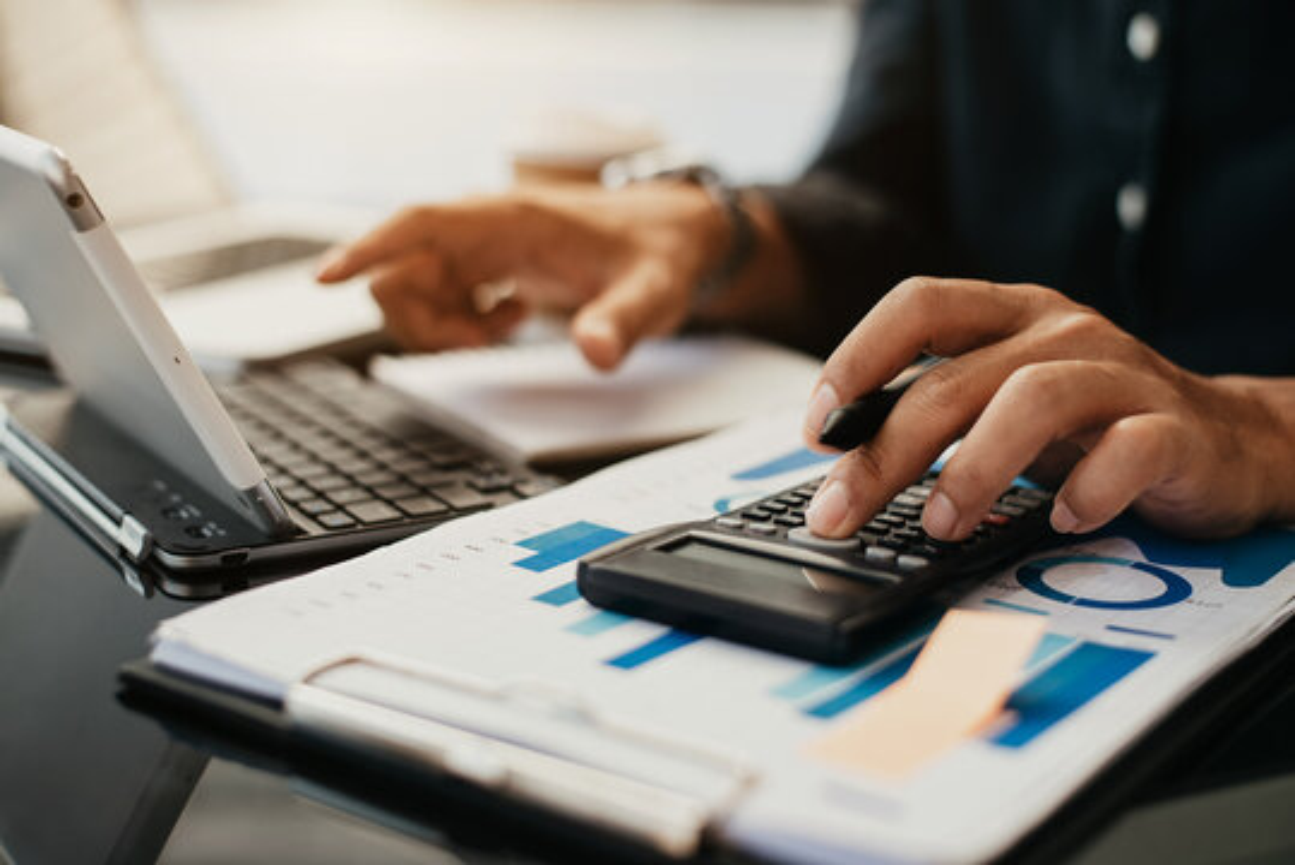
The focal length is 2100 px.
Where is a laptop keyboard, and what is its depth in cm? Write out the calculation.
Pixel: (361, 452)
Opposite edges: (217, 392), (536, 493)
Apparent size = sqrt((536 - 217)**2 + (493 - 392)**2) = 335 px
Actual size ~ 10.6 cm
Depth = focal length * actual size / apparent size = 2100 * 10.6 / 335 = 66.4 cm
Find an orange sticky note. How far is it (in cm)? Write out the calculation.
Pixel: (935, 695)
Opposite edges: (837, 765), (1039, 618)
Apparent size = sqrt((1039 - 837)**2 + (765 - 618)**2) = 250 px
Actual size ~ 5.6 cm
Depth = focal length * actual size / apparent size = 2100 * 5.6 / 250 = 47.0 cm
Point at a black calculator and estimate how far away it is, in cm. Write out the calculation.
Pixel: (806, 570)
Opposite edges: (580, 589), (1046, 532)
Apparent size = sqrt((1046 - 580)**2 + (589 - 532)**2) = 469 px
Actual size ~ 11.6 cm
Depth = focal length * actual size / apparent size = 2100 * 11.6 / 469 = 51.9 cm
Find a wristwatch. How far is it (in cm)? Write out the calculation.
Pixel: (714, 191)
Opposite edges: (642, 152), (746, 265)
Apparent size = sqrt((746 - 642)**2 + (265 - 152)**2) = 154 px
Actual size ~ 6.6 cm
Depth = focal length * actual size / apparent size = 2100 * 6.6 / 154 = 90.0 cm
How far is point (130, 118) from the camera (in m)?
1.176
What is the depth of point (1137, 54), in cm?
87.1
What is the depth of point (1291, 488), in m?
0.589
